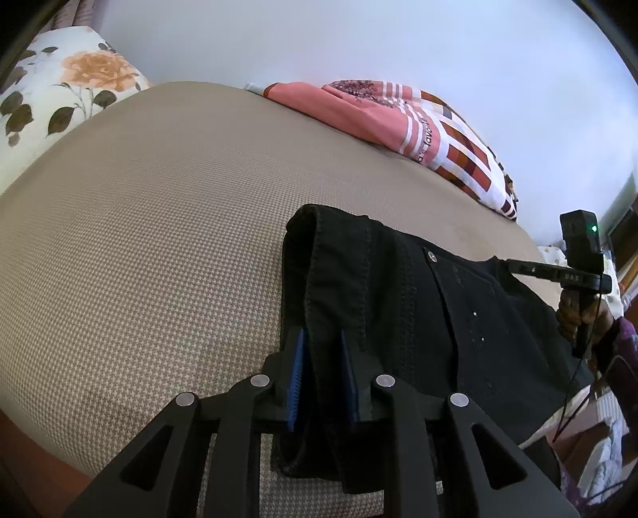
**closest to cam between the pink patterned blanket at (398, 120) and pixel (441, 180)? Reply in plain English.**
Weighing the pink patterned blanket at (398, 120) against pixel (441, 180) for camera distance, the nearer is the pink patterned blanket at (398, 120).

**how far is the pink patterned blanket at (398, 120) from the black denim pants at (418, 311) in real life
Reply in plain English.**
distance from the black denim pants at (418, 311) to the pink patterned blanket at (398, 120) is roughly 15.1 inches

**I'd like the distance from the camera to the beige woven bed at (159, 239). Reply in plain English.**
The beige woven bed at (159, 239) is at a depth of 5.3 inches.

**How far into the scene is the black denim pants at (418, 311), counting from the camera? Reply in plain English.**
Relative to the camera, the black denim pants at (418, 311) sits at a depth of 5.3 inches.

